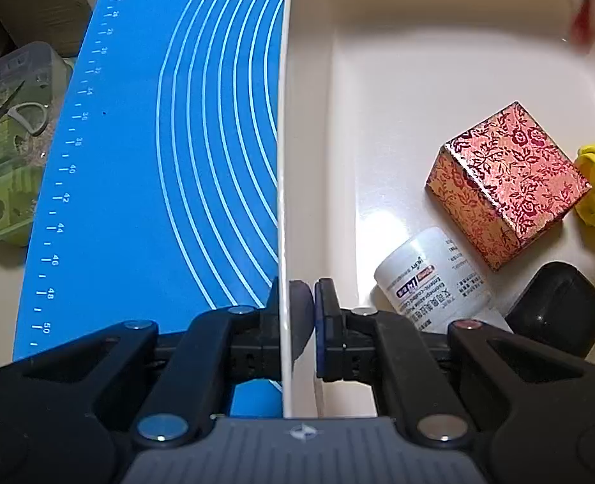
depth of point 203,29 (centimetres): 30.4
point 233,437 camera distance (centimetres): 6.2
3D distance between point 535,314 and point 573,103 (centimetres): 15.2
